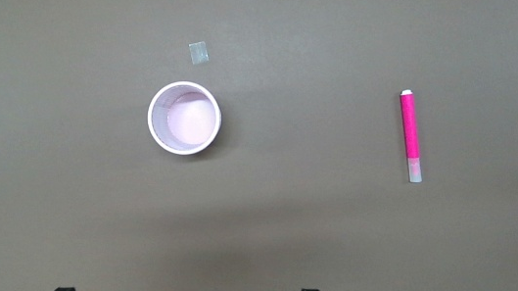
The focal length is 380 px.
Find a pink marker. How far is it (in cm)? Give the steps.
Position in the image: (407, 101)
Edge pixels: (406, 90), (416, 181)
Size in the image = sqrt((416 - 406)^2 + (181 - 90)^2) = 92 px
Real size: about 12.9 cm
Depth = focal length * real size / size in the image = 380 * 12.9 / 92 = 53.3 cm
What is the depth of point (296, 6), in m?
0.52
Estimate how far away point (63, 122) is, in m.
0.57
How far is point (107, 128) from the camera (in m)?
0.56
